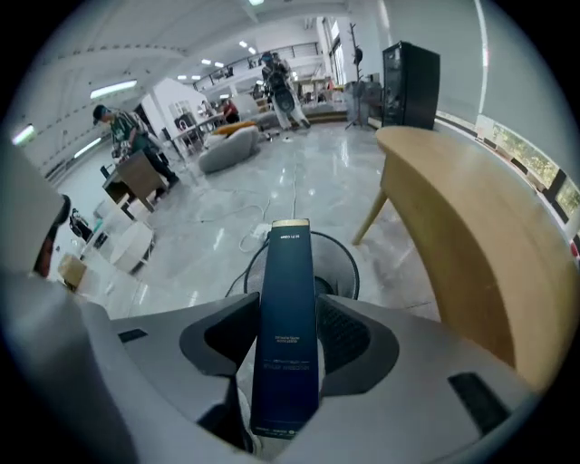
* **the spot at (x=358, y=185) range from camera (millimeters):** 822
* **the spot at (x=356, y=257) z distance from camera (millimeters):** 520
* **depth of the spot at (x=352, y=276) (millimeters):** 246
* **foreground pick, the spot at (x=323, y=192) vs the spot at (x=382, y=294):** spot at (x=382, y=294)
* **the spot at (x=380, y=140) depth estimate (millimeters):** 193
